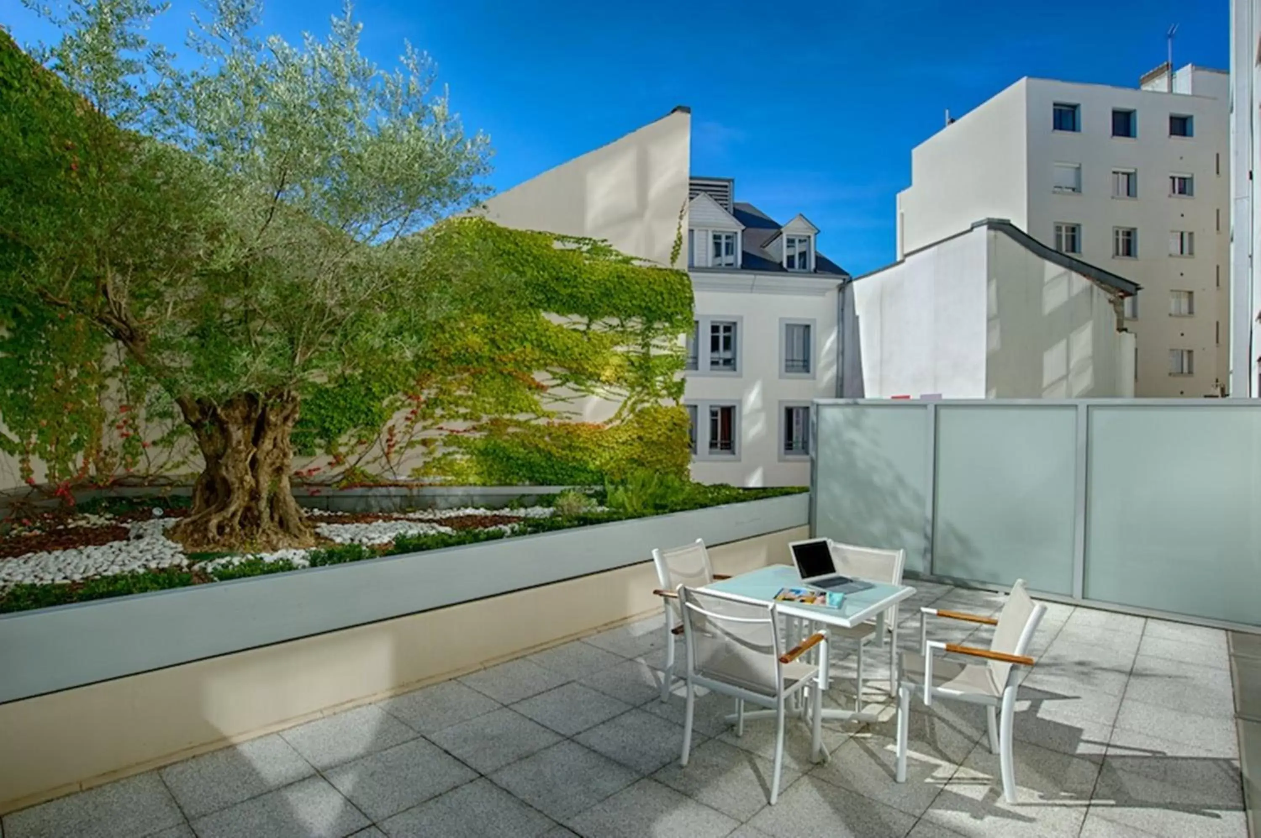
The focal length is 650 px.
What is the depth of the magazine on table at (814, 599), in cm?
365.6
